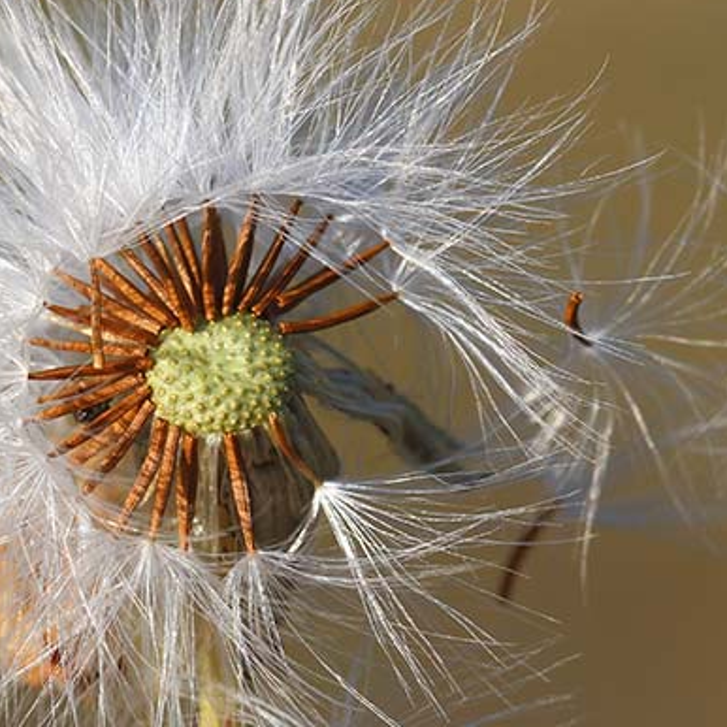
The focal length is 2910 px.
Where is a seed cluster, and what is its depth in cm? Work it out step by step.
Pixel: (191, 358)
Edges: (89, 490), (300, 204)
Size in pixels = √((300 - 89)² + (490 - 204)²) = 355 px
Physical size ≈ 1.2 cm
Distance from the camera = focal length · physical size / size in pixels = 2910 · 1.2 / 355 = 9.8 cm
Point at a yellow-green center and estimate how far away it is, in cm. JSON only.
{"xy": [221, 375], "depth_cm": 9.8}
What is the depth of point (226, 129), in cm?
10.6
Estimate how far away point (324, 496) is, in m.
0.103
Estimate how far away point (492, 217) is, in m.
0.105
